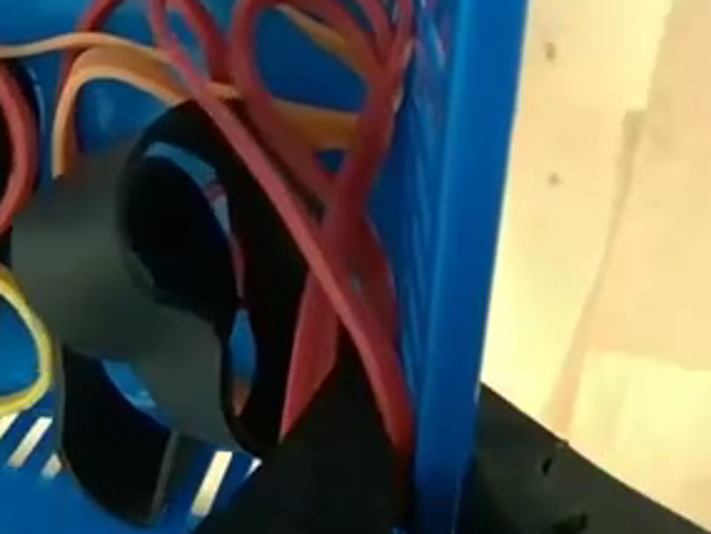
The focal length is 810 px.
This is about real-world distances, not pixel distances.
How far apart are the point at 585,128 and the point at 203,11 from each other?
0.187 m

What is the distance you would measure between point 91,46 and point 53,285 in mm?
56

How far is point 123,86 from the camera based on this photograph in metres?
0.170

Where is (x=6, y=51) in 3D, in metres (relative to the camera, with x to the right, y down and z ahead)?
(-0.077, -0.047, 0.172)

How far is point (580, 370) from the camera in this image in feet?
1.059

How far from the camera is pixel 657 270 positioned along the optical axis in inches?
12.19

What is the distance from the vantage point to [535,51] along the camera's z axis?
0.299m

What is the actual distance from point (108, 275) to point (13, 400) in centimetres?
8.1

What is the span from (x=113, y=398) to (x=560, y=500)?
0.120 meters

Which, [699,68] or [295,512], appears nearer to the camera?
[295,512]

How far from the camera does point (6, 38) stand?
0.175 meters

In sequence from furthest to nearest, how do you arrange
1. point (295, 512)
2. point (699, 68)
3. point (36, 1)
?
point (699, 68) → point (36, 1) → point (295, 512)

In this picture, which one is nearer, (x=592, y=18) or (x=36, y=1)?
(x=36, y=1)

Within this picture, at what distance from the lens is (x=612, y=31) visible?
293 millimetres

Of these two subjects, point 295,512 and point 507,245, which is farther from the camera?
point 507,245

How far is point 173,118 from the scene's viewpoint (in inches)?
5.60

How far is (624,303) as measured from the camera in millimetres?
314

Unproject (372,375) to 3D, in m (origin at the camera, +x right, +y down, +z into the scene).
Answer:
(0.002, 0.012, 0.092)

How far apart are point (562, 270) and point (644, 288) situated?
3.1 cm

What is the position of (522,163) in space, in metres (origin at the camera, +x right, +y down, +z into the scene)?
(0.063, -0.040, 0.309)

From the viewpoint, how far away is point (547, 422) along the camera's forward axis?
330 millimetres

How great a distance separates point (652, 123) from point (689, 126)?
13 millimetres

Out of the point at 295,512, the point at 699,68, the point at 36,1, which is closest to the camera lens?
the point at 295,512
